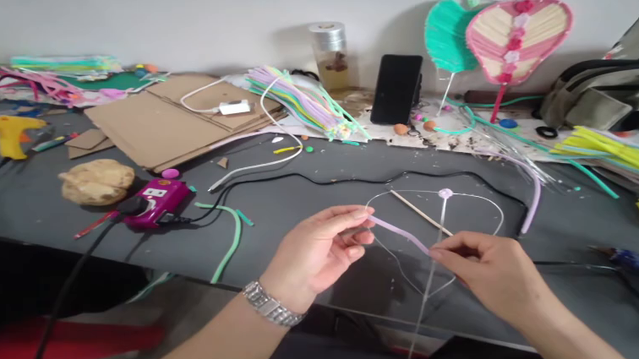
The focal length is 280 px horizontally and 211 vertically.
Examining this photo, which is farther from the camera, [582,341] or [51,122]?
[51,122]

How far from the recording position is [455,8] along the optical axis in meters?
0.433

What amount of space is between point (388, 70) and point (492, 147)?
0.267 metres

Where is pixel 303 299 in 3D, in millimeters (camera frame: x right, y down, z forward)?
(-13, 143, 250)

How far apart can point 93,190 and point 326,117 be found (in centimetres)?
39.4

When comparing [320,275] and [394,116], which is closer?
[320,275]

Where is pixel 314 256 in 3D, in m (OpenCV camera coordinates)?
(-0.003, 0.094, 0.257)

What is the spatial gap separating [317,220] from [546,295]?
0.220m

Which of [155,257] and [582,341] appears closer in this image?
[582,341]

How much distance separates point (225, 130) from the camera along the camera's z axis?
1.864 ft

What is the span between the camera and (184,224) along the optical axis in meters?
0.434

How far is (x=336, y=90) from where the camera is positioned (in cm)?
67.4

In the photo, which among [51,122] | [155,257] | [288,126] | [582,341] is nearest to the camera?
[582,341]

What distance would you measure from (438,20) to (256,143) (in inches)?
17.01

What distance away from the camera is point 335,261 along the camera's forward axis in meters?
0.286

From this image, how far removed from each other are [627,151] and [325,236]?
1.591 feet

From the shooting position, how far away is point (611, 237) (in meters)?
0.320

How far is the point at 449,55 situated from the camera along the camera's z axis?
474 mm

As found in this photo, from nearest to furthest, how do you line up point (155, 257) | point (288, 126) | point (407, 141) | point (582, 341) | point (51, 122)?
point (582, 341) < point (155, 257) < point (407, 141) < point (288, 126) < point (51, 122)

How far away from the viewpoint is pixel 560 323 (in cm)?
17.9

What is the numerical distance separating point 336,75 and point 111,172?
48.0cm

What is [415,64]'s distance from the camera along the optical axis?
0.487 metres

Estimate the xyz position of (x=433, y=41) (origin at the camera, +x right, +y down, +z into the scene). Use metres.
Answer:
(0.202, -0.324, 0.468)
